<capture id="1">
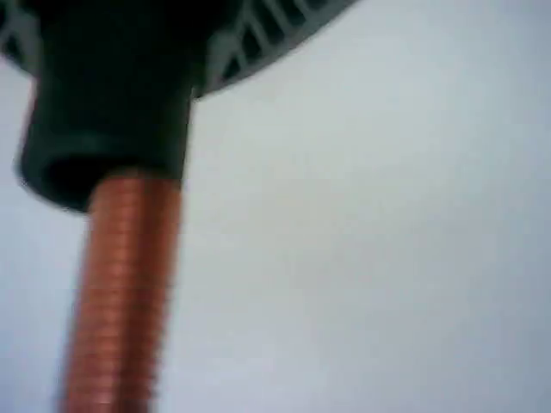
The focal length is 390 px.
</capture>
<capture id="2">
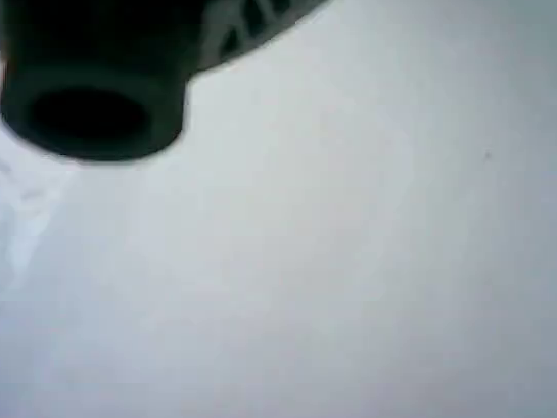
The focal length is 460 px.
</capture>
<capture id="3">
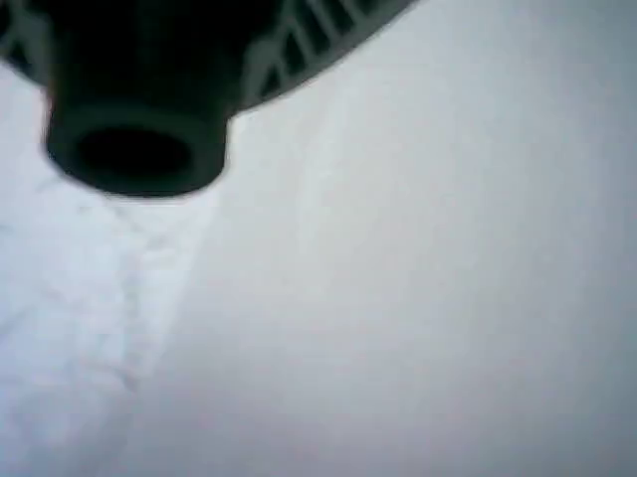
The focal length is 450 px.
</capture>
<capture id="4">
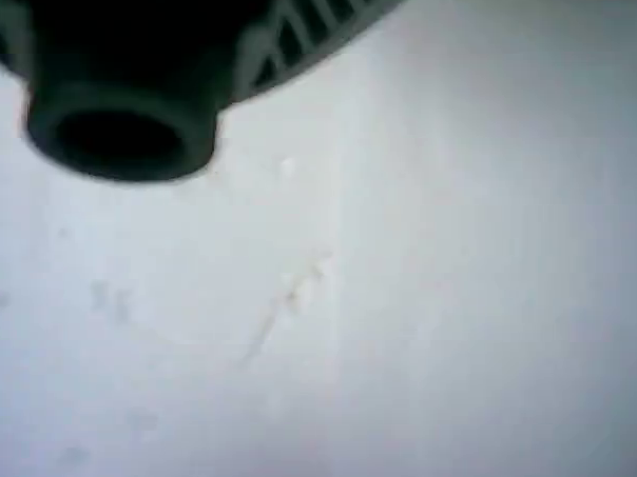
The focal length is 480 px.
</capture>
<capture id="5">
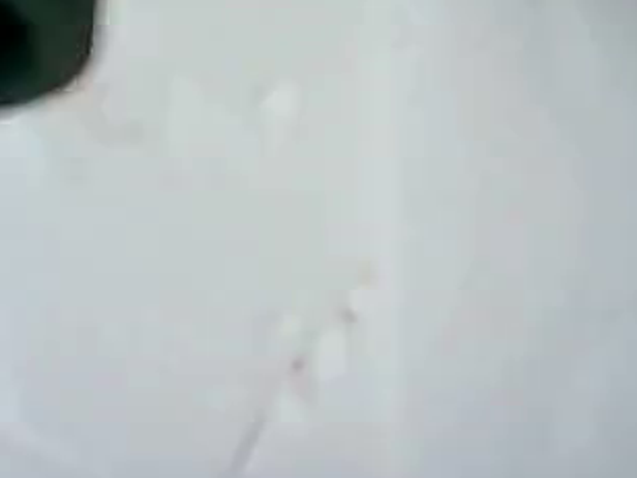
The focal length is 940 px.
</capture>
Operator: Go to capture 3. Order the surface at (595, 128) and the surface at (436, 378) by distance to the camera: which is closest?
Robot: The closer one is the surface at (595, 128).
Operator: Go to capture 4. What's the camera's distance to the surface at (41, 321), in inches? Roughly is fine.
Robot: Its depth is about 9 inches.
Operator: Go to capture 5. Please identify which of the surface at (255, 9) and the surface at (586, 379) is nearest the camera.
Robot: The surface at (255, 9) is nearer.
